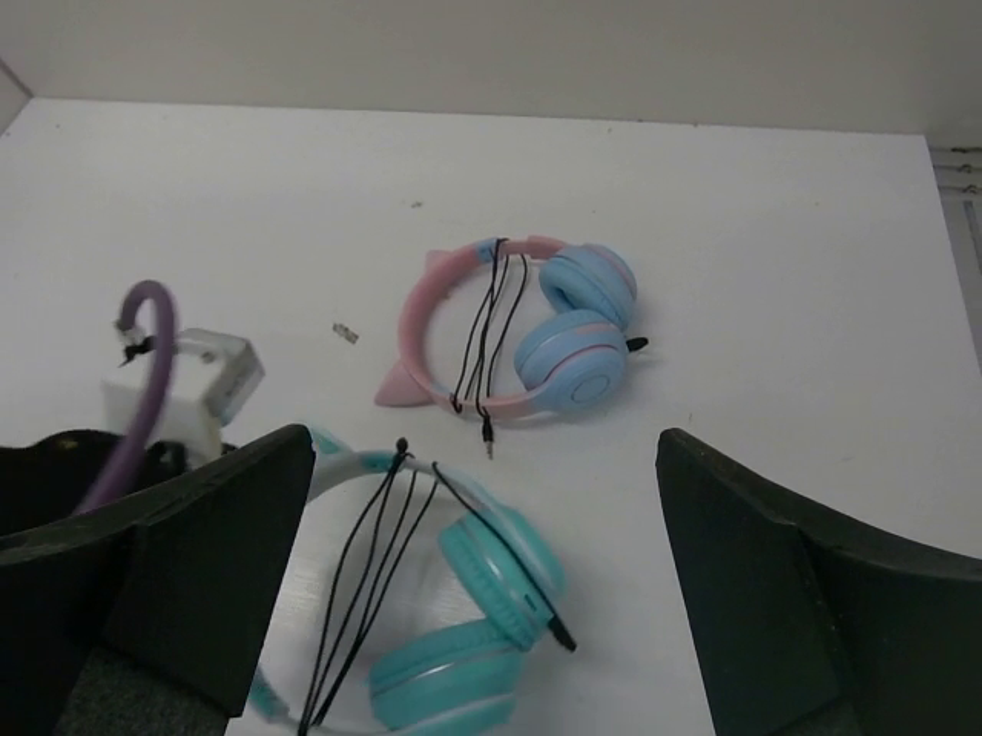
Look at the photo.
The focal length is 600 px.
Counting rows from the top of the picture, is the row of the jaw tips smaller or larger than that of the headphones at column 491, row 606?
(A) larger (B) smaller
(B) smaller

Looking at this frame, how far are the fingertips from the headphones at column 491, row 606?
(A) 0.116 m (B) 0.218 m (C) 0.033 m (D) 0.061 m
(B) 0.218 m

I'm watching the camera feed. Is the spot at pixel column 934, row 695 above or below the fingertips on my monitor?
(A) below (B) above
(A) below

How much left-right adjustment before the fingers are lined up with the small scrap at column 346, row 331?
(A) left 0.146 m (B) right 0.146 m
(A) left 0.146 m

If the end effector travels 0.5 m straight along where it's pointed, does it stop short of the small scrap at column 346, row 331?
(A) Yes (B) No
(B) No

